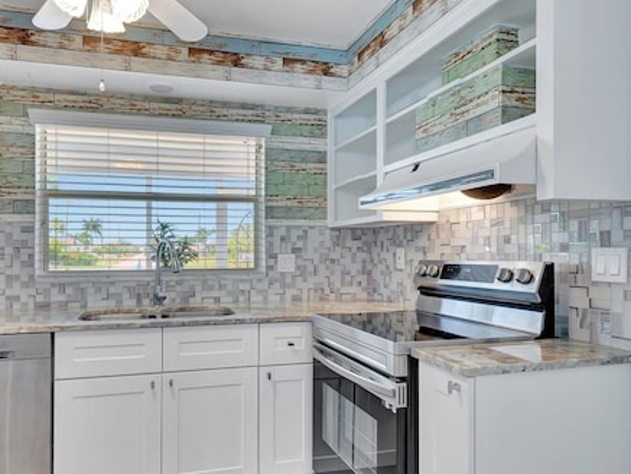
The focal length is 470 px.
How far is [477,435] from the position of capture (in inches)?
53.9

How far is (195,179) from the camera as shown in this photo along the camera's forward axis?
2874mm

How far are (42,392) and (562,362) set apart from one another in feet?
6.64

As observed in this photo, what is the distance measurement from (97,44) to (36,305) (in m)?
1.46

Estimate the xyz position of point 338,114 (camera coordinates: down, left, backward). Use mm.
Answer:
(-778, -136, -3068)

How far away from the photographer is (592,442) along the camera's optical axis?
1.52 m

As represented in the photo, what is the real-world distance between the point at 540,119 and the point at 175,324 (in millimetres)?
1692

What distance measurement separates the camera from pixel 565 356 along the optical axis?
153 cm

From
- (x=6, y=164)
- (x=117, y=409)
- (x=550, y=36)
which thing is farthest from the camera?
(x=6, y=164)

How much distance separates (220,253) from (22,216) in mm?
1156

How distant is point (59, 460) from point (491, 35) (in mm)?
2485

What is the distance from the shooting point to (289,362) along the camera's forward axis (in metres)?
2.40

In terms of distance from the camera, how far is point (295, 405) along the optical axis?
240cm

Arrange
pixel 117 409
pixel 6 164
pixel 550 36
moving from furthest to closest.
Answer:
pixel 6 164, pixel 117 409, pixel 550 36

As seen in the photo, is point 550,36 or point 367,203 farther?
point 367,203

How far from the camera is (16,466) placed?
6.27ft

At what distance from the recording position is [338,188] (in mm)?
3070

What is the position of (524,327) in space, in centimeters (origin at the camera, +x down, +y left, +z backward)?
(34, -77, -186)

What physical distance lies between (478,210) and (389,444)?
3.90 feet

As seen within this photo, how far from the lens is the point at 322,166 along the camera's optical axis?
10.5 ft

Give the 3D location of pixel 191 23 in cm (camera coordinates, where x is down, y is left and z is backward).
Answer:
(-78, 46, -171)

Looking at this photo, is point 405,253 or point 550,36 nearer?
point 550,36

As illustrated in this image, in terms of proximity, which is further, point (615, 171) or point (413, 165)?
point (413, 165)
